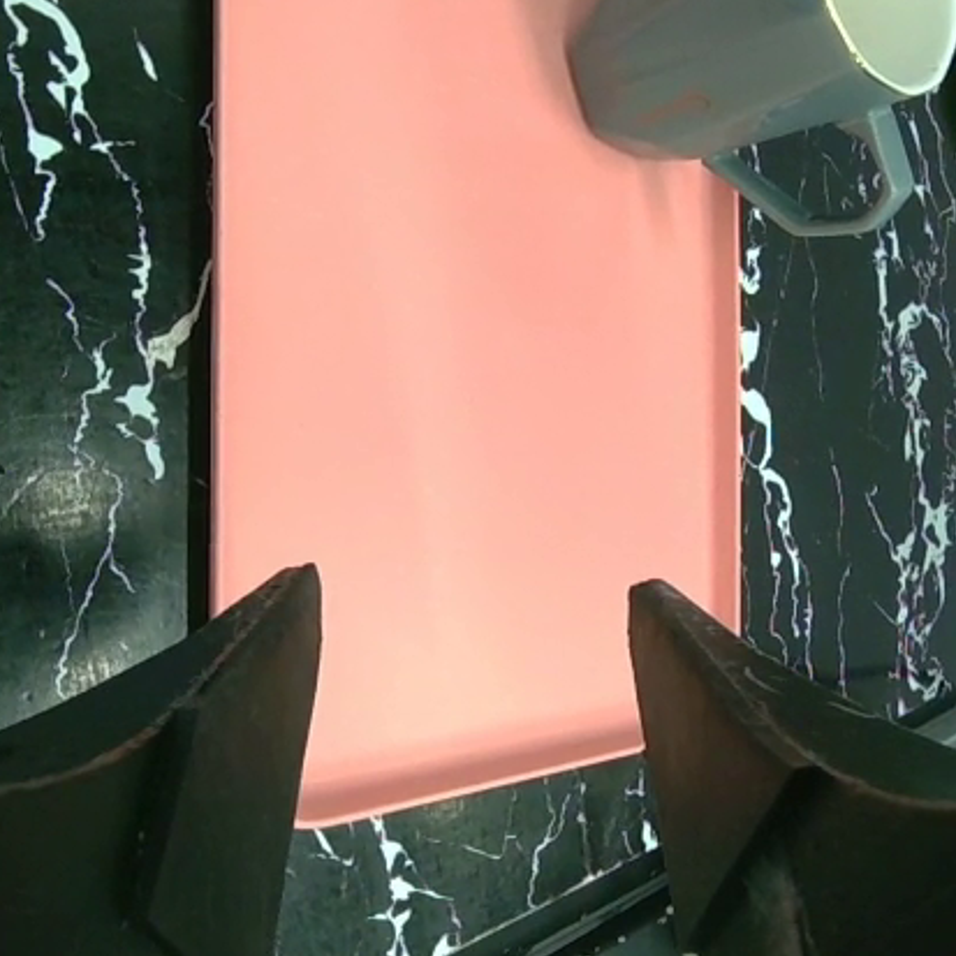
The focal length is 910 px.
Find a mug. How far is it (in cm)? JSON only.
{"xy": [737, 31], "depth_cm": 27.0}
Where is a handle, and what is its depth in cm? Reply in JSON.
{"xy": [876, 128], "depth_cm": 28.1}
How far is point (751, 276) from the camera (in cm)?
40.2
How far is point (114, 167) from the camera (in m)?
0.244
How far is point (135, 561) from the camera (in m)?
0.247
